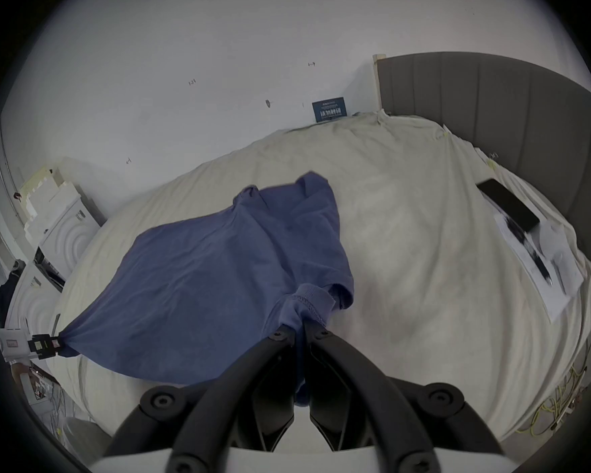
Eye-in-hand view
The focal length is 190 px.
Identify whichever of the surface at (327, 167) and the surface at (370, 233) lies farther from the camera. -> The surface at (327, 167).
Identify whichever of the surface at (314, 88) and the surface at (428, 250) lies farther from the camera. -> The surface at (314, 88).
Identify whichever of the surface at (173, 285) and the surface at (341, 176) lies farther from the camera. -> The surface at (341, 176).
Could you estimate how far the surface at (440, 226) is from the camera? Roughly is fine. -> 239 mm.
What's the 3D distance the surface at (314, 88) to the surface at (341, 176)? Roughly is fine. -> 769 mm.
